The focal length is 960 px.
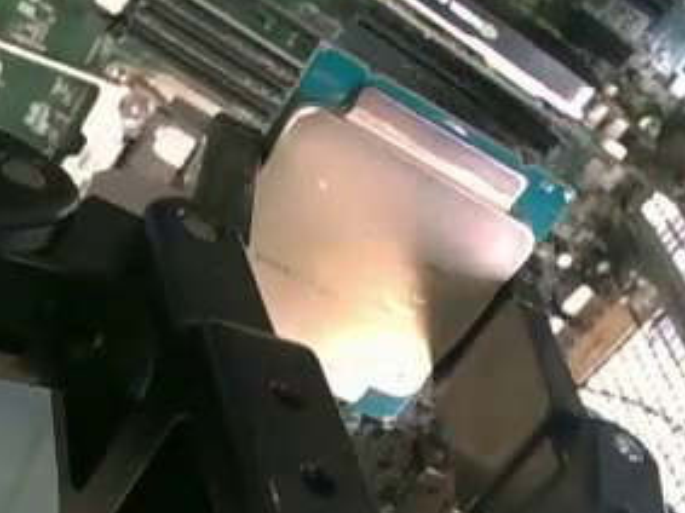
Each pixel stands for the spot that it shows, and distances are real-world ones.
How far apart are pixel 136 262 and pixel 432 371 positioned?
2.43 inches

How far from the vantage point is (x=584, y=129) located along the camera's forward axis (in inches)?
11.71

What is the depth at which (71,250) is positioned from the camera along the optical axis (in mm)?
107

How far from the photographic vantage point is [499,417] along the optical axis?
0.440 feet

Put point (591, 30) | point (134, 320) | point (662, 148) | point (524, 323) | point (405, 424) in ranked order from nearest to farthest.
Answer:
1. point (134, 320)
2. point (524, 323)
3. point (591, 30)
4. point (662, 148)
5. point (405, 424)

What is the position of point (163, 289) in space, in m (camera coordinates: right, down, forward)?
(-0.019, 0.003, 0.101)

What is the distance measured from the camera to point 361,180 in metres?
0.133

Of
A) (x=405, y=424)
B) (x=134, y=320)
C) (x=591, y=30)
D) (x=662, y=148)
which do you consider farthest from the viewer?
(x=405, y=424)

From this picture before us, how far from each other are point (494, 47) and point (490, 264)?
149 mm

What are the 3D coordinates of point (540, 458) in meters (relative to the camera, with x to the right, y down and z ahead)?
(0.026, 0.026, 0.123)

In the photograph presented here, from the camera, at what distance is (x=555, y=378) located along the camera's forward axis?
5.18 inches

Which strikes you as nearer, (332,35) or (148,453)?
(148,453)

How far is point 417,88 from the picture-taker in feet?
1.156

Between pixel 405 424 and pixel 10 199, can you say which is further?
pixel 405 424

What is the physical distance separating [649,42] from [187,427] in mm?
304

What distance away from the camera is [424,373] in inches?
6.04

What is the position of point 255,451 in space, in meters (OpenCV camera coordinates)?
(-0.007, 0.016, 0.077)

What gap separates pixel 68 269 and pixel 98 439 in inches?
0.73

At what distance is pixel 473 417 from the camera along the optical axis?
0.463 ft

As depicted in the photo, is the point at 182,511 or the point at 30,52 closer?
the point at 182,511

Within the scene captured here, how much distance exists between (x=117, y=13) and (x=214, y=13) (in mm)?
35

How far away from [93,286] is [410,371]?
2.47 inches

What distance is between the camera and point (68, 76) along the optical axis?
35.0 centimetres
